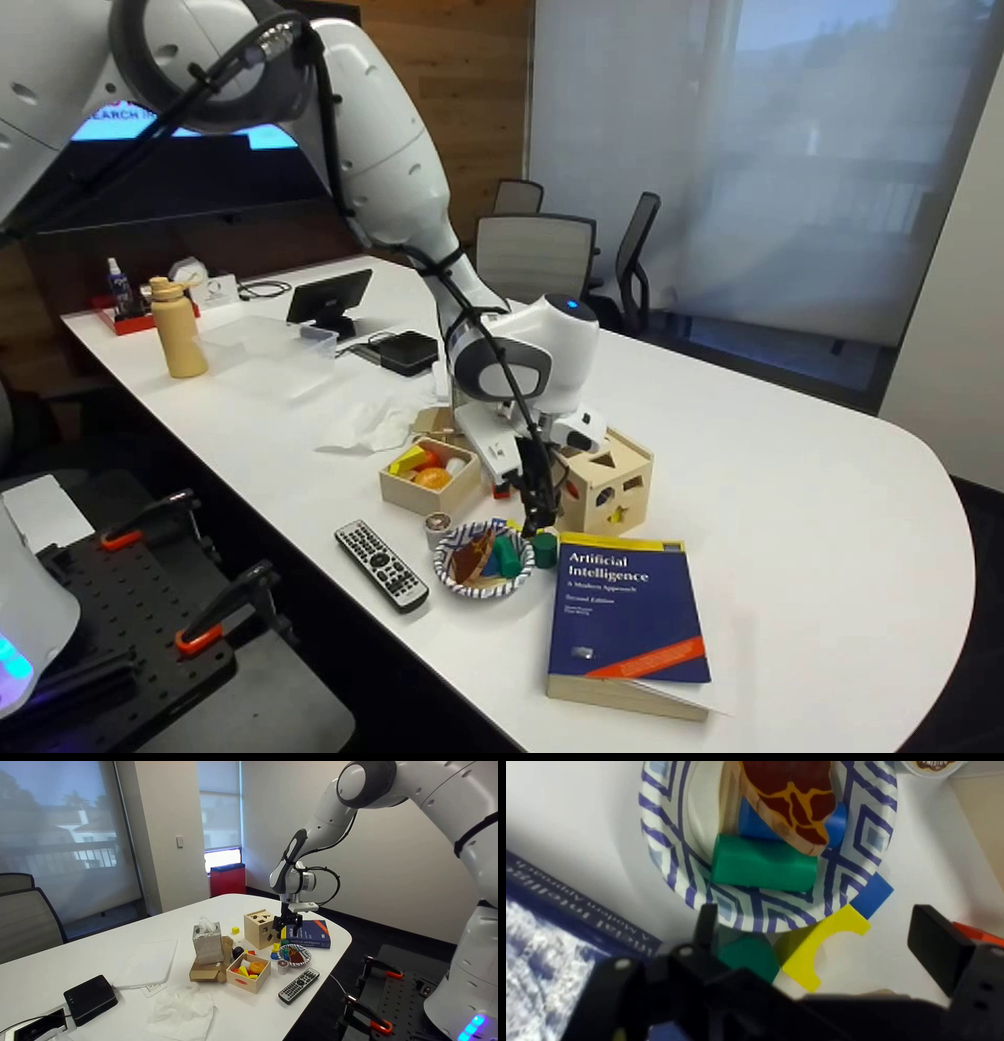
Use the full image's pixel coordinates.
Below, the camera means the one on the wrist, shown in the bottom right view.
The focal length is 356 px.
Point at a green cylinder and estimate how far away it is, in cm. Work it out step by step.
Location: (764, 863)
Opposite edges: (713, 858), (816, 870)
Size in the image = √((816 − 713)² + (870 − 858)²) = 104 px
Physical size ≈ 6.5 cm
Depth = focal length × physical size / size in the image = 356 × 6.5 / 104 = 22.2 cm
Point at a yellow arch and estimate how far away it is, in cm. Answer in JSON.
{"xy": [817, 941], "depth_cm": 23.5}
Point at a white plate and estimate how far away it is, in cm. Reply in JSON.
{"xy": [660, 798], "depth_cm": 19.8}
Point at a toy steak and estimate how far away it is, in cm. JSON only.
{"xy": [781, 764], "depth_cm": 20.8}
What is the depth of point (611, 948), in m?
0.194
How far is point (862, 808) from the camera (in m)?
0.233
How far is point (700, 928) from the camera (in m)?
0.132
